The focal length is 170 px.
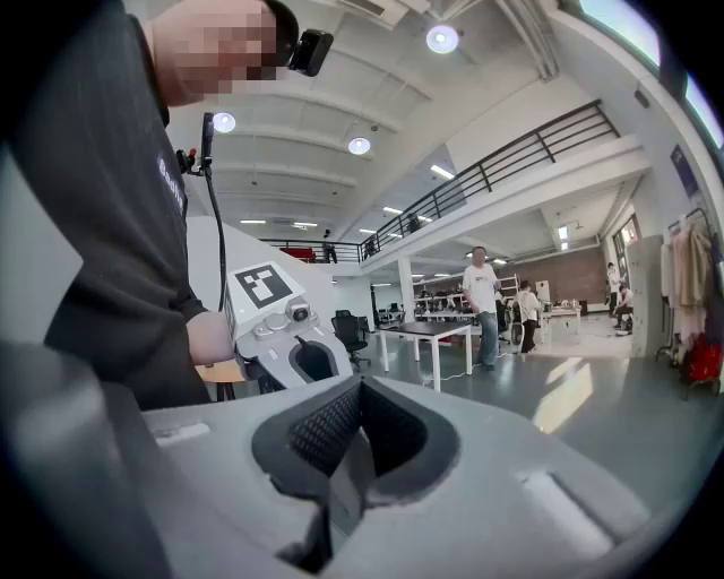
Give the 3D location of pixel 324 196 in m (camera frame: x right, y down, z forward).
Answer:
(-1.621, -3.655, 6.299)

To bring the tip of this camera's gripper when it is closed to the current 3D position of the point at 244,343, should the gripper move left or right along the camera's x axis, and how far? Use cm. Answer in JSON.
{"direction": "left", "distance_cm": 11.7}

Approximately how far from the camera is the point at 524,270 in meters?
5.21

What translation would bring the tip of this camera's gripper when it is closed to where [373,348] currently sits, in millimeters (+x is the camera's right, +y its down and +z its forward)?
(238, 1478, 3991)

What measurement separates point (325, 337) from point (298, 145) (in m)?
6.15

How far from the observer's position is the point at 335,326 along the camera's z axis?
10.382 feet

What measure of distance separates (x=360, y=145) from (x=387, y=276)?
4878 millimetres

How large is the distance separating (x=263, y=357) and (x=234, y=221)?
28.840 ft

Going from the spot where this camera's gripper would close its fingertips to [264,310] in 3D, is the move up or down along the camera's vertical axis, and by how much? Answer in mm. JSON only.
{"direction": "up", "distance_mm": 28}

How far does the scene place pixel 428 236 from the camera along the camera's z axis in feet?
11.66

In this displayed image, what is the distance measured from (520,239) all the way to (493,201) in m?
3.02

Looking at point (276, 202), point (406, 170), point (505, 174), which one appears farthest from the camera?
point (276, 202)

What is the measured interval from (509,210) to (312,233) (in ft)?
26.43

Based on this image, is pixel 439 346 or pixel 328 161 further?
pixel 328 161

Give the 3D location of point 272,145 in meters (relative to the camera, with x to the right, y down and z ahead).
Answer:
(-2.758, -4.239, 3.861)

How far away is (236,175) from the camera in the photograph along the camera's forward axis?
4410mm

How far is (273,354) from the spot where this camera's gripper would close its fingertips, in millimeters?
104

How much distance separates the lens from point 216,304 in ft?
9.39

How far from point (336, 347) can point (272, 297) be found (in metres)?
0.10

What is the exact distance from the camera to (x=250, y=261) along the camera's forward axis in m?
3.44

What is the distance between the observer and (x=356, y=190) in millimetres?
6079

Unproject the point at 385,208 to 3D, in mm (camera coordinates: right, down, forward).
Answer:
(873, -3330, 6841)

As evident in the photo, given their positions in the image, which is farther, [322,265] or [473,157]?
[322,265]

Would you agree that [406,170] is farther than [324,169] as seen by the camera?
No

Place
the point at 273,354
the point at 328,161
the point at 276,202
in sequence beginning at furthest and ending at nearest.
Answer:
the point at 276,202 > the point at 328,161 > the point at 273,354

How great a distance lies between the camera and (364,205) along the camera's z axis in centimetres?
580.9

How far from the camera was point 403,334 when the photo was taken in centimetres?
213.1
